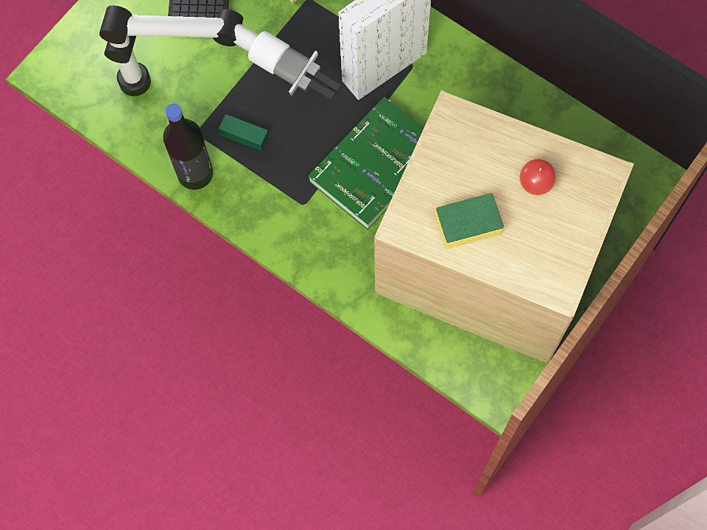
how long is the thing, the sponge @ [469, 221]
11 cm

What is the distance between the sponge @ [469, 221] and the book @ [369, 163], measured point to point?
45 cm

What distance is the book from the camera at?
259 cm

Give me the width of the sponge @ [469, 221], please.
7 cm

